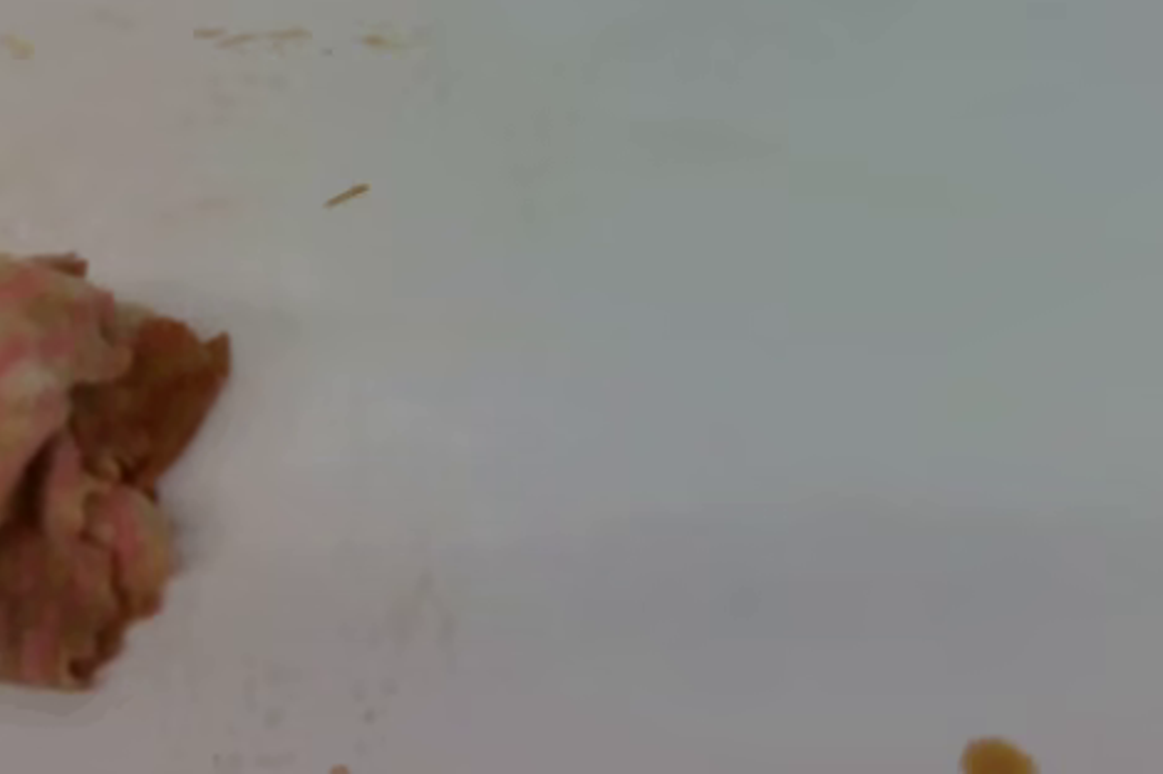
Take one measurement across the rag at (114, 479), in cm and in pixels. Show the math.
True size ≈ 7.7 cm
Edge pixels: (114, 298), (114, 658)
Size in pixels = 658 - 298 = 360 px
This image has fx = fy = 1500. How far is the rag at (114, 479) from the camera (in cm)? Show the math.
Depth = focal length * true size / size in pixels = 1500 * 7.7 / 360 = 32.1 cm
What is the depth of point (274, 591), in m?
0.32
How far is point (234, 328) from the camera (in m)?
0.38
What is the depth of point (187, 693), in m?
0.30
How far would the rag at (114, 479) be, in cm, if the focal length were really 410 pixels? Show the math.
Depth = focal length * true size / size in pixels = 410 * 7.7 / 360 = 8.8 cm
